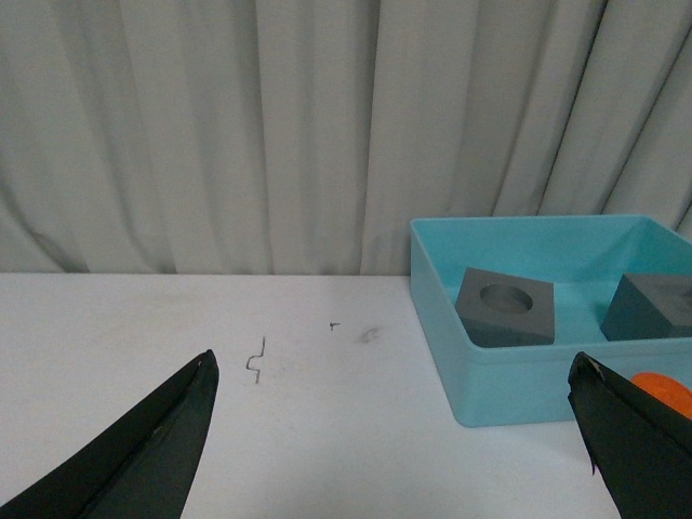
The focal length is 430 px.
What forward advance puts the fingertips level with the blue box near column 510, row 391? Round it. 7 in.
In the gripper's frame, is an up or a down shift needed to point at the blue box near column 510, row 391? Down.
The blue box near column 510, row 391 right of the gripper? Yes.
